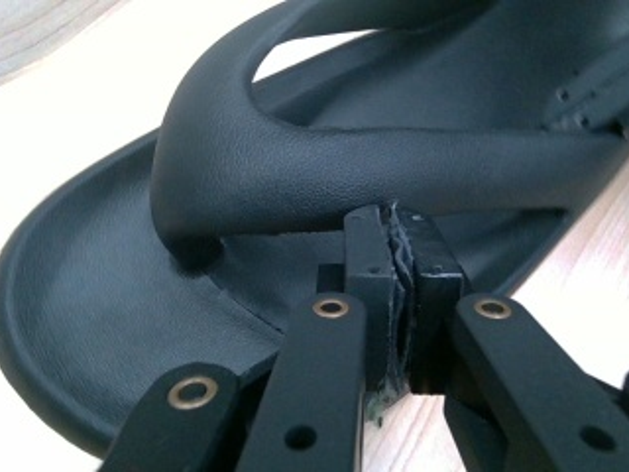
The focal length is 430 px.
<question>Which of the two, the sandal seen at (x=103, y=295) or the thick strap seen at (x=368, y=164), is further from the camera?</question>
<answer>Probably the sandal.</answer>
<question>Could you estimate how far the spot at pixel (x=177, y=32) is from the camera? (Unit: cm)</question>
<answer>17.3 cm.</answer>
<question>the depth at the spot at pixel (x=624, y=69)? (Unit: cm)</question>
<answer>That's 11.7 cm.</answer>
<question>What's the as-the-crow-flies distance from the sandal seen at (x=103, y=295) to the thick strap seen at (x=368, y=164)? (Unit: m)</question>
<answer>I get 0.085 m.</answer>
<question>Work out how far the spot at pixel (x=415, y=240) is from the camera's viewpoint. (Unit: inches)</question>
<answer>It's about 3.4 in away.</answer>
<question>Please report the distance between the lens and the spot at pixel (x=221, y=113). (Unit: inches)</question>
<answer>3.8 in or so.</answer>
